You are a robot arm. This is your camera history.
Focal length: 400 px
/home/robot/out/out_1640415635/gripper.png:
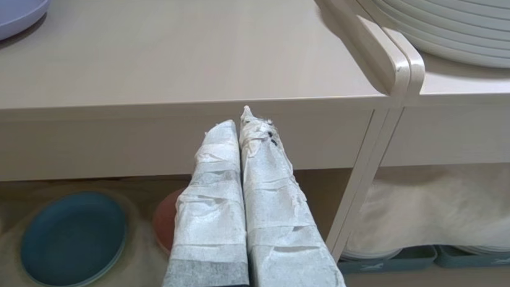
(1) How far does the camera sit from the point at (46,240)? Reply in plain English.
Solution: Looks like 26.5 in.
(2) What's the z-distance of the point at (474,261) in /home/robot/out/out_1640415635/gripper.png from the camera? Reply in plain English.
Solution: The depth is 32.1 in.
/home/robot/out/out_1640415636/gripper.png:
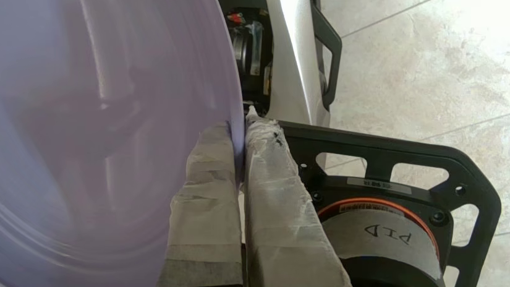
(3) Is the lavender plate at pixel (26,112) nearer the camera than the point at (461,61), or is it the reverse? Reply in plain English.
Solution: Should be the lavender plate at pixel (26,112).
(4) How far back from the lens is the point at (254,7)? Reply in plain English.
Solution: 33.0 in, roughly.
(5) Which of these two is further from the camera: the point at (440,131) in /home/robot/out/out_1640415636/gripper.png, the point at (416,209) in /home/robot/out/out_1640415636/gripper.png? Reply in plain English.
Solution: The point at (440,131) in /home/robot/out/out_1640415636/gripper.png.
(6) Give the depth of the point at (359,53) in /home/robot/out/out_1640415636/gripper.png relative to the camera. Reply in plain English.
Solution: I'd say 41.4 in.
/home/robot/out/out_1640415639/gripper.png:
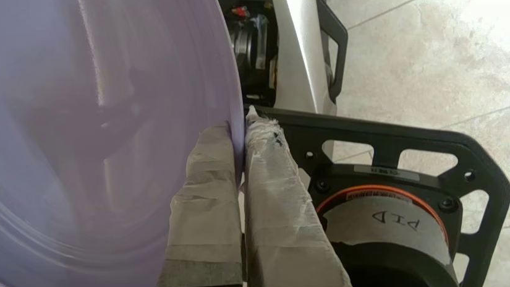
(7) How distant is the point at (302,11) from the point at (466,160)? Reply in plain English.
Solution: They're about 23.4 in apart.
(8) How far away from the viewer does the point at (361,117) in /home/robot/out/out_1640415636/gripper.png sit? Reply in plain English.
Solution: It's 44.1 in away.
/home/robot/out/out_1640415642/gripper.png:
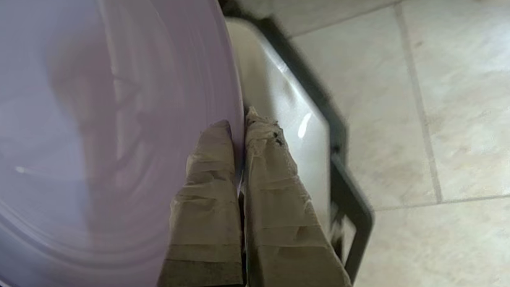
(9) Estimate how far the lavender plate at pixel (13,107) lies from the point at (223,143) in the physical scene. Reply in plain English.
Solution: About 5.2 in.
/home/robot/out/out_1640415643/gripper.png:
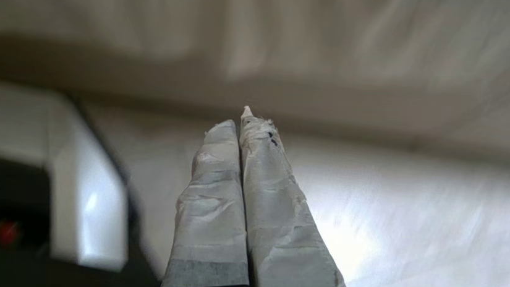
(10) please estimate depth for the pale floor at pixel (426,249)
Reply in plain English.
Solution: It's 29.4 in away.
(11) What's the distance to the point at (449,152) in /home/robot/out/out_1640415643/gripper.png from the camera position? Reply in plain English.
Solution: Roughly 30.8 in.
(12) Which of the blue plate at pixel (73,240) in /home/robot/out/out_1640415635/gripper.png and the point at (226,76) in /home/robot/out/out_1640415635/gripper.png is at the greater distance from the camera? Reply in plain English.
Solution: I'd go with the blue plate at pixel (73,240) in /home/robot/out/out_1640415635/gripper.png.
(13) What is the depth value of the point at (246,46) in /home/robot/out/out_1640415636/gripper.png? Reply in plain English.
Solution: Close to 36.8 in.
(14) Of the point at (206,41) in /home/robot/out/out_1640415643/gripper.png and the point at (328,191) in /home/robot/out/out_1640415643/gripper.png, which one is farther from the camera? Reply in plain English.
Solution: The point at (328,191) in /home/robot/out/out_1640415643/gripper.png is farther.
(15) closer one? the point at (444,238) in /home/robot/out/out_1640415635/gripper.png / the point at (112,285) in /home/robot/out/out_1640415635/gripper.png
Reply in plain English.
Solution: The point at (112,285) in /home/robot/out/out_1640415635/gripper.png is nearer the lens.
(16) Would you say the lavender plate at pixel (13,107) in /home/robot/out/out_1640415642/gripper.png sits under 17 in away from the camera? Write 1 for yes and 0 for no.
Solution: 1
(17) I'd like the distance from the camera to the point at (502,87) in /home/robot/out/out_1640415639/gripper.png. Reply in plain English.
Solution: The point at (502,87) in /home/robot/out/out_1640415639/gripper.png sits about 39.9 in away.
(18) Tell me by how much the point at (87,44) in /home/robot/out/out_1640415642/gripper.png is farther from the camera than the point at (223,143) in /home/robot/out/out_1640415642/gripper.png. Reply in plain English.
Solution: About 1.9 in.
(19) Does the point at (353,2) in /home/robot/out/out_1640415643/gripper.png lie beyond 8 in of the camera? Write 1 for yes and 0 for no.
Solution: 1
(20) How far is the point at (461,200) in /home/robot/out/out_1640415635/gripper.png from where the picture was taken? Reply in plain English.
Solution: It's 26.8 in away.
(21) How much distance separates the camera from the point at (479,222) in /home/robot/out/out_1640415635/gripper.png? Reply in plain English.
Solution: 27.9 in from the camera.
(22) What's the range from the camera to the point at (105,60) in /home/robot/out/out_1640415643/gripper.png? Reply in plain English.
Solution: 19.4 in.
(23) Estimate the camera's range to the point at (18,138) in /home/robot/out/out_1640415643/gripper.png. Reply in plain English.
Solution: Looks like 18.0 in.
